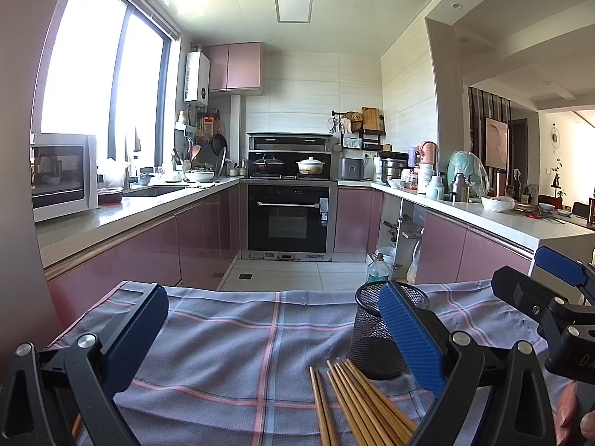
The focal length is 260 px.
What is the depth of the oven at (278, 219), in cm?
246.9
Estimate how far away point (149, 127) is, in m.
2.066
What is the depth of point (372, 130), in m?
2.730
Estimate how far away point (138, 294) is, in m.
0.415
